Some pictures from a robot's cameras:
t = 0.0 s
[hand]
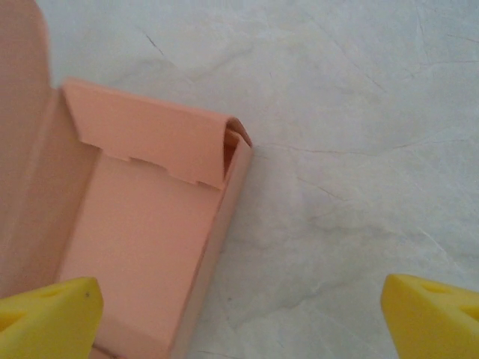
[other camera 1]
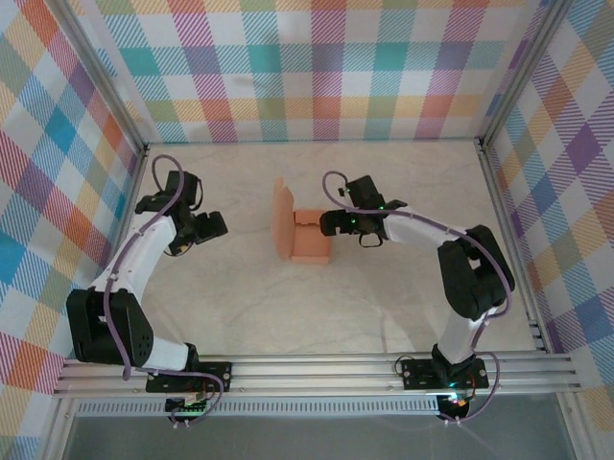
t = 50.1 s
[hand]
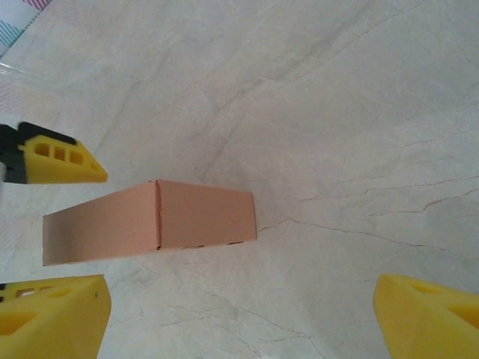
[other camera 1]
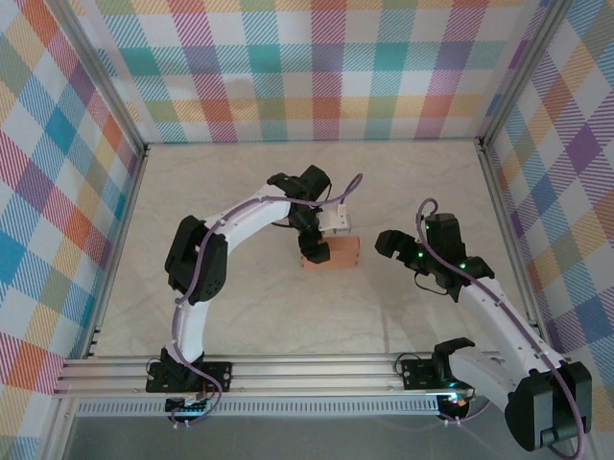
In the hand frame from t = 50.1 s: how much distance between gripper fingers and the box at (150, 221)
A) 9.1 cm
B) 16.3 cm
A

